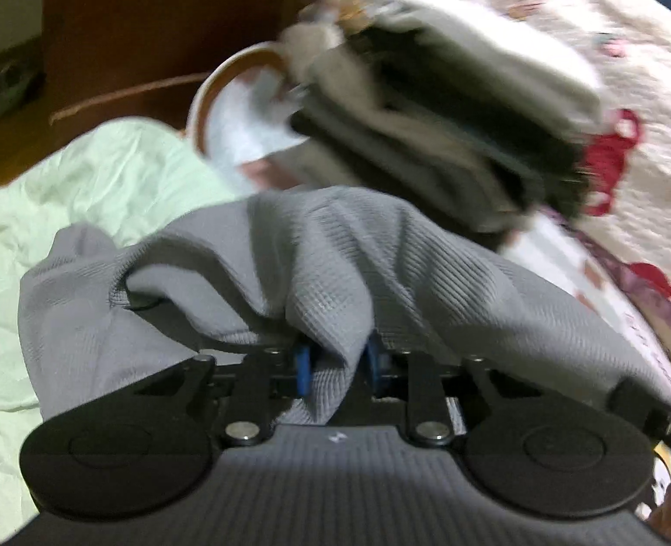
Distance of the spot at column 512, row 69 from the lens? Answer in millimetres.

approx. 175 mm

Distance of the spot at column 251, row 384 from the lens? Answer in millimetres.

approx. 79 mm

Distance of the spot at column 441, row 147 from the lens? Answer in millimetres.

approx. 254 mm

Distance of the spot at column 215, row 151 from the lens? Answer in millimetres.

approx. 384 mm

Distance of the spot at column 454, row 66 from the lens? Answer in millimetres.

approx. 217 mm

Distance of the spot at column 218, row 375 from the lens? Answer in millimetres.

approx. 83 mm

